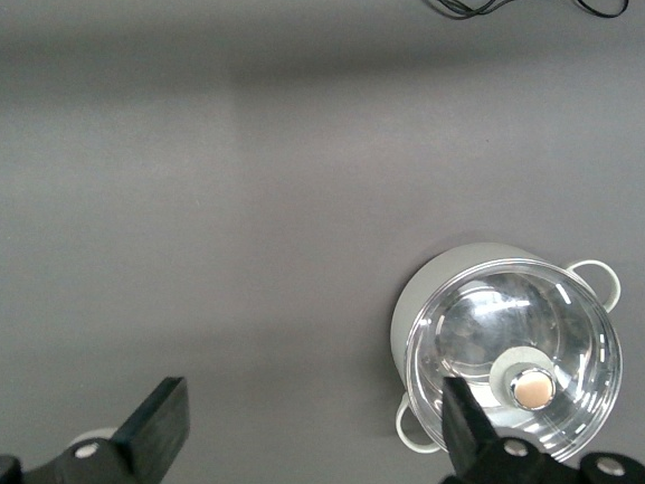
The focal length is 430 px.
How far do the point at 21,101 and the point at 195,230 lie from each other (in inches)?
11.52

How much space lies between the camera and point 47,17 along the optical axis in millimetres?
582

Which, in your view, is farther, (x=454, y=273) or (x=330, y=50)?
(x=330, y=50)

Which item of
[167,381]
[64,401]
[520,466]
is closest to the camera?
[520,466]

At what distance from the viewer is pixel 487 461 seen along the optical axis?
101 mm

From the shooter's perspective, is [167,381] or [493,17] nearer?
[167,381]

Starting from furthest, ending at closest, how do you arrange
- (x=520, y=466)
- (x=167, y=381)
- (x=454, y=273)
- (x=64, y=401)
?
(x=64, y=401), (x=454, y=273), (x=167, y=381), (x=520, y=466)

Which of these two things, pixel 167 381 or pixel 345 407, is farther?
pixel 345 407

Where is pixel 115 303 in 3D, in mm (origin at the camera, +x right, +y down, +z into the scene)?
(-296, 88, 625)

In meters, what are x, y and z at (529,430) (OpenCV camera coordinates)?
(0.248, 0.227, 0.509)

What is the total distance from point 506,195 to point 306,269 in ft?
0.97

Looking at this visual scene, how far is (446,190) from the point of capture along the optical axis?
1.934 feet

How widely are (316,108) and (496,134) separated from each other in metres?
0.25

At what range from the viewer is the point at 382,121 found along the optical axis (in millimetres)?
581

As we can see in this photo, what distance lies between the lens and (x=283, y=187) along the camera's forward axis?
0.60 metres

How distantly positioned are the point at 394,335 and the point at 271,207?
0.24 meters

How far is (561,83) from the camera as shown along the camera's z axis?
567 mm

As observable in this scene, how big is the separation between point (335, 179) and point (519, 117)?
0.26 meters

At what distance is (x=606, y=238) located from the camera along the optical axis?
0.59 m

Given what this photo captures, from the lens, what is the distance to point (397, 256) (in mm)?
602

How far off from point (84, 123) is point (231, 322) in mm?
341

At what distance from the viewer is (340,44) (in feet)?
1.88

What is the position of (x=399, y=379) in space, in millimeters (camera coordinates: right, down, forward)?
(112, 199, 624)
